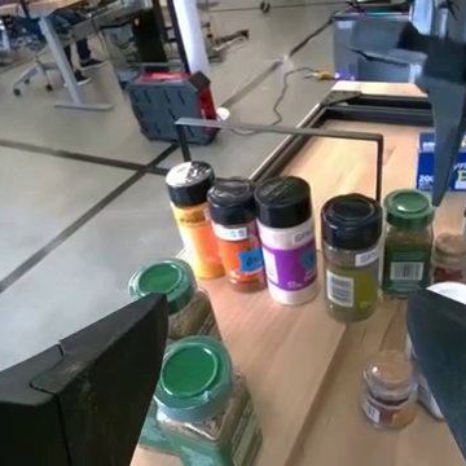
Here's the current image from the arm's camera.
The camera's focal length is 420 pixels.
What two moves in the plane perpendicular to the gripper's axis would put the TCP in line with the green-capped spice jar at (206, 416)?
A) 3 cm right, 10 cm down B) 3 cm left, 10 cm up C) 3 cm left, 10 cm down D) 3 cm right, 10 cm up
C

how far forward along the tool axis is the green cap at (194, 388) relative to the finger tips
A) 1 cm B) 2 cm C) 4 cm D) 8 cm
D

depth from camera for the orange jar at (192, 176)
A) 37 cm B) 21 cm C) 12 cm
A

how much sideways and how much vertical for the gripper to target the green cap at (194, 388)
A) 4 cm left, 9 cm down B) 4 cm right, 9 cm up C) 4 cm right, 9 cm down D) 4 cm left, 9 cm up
A

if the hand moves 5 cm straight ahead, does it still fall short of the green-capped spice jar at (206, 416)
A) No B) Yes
B

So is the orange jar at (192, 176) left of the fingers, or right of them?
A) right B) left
B

